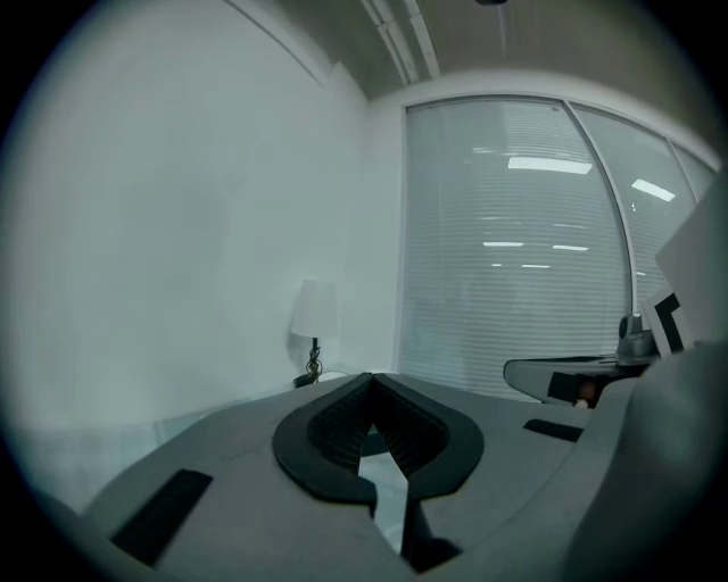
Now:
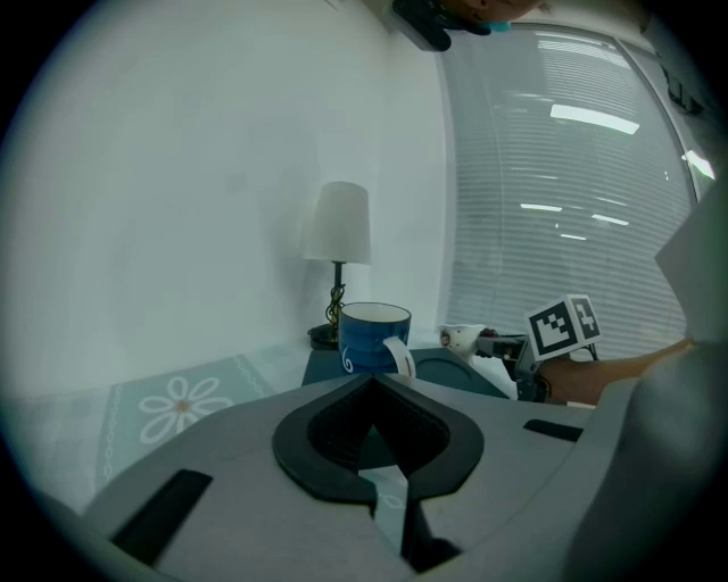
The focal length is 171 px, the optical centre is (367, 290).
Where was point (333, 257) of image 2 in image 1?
[310, 335]
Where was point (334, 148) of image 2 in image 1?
[313, 238]
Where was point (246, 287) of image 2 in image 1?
[251, 351]
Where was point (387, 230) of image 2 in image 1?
[352, 297]
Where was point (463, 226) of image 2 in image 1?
[409, 297]
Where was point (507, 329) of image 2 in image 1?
[444, 373]
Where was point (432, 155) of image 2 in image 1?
[388, 239]
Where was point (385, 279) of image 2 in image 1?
[350, 335]
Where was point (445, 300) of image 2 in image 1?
[395, 353]
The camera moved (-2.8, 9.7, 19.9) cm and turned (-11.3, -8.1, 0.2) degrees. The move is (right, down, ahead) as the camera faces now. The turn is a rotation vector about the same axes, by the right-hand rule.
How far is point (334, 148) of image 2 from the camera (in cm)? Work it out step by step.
Same point in image 1: (313, 238)
Lens distortion: too large to triangulate
Depth ≈ 42.4 cm
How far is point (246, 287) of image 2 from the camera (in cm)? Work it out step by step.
Same point in image 1: (251, 351)
Lens distortion: too large to triangulate
Depth ≈ 31.3 cm
